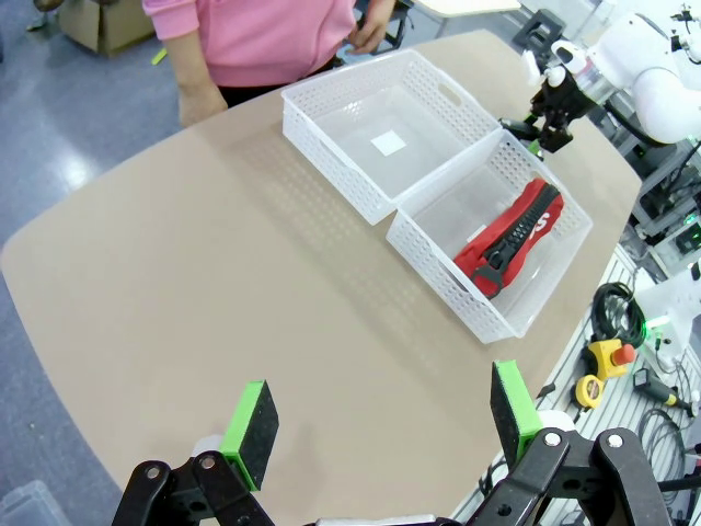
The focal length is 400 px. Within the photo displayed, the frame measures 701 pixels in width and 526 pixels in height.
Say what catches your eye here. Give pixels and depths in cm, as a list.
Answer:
- emergency button [607,356]: 65.2 cm

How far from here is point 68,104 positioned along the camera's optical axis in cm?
150.3

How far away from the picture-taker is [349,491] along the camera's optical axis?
0.375m

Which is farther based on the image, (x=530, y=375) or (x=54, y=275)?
(x=530, y=375)

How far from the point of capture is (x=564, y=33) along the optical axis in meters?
2.748

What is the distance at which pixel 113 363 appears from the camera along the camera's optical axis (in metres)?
0.360

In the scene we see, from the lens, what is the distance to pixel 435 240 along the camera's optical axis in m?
0.540

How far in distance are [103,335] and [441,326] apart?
40.1 cm

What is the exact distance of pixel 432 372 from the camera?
0.459 meters

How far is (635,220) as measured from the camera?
219.7cm

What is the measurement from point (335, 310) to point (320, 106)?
0.304 m

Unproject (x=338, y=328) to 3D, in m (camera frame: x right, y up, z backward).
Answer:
(-0.014, -0.067, -0.451)

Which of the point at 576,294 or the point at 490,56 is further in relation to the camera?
the point at 490,56

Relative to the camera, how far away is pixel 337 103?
0.580m

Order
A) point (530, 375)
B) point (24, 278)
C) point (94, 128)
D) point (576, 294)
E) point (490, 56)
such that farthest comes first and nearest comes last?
point (94, 128), point (490, 56), point (576, 294), point (530, 375), point (24, 278)

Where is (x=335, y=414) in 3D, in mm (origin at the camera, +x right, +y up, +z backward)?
(-17, -156, -408)

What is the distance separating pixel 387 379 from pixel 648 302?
0.736 metres

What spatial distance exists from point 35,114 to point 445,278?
2118mm
